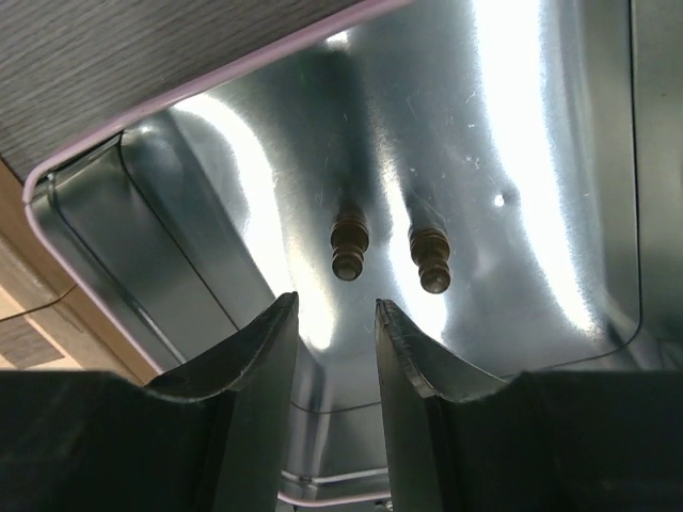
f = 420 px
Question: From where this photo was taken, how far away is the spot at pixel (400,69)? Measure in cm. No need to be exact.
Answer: 14

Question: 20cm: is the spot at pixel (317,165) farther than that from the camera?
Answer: no

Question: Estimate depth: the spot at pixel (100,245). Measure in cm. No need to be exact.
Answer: 14

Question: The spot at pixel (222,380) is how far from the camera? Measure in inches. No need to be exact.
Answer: 3

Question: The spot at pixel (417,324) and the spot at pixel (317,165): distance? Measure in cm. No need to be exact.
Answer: 9

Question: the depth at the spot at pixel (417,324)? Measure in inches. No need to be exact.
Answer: 8

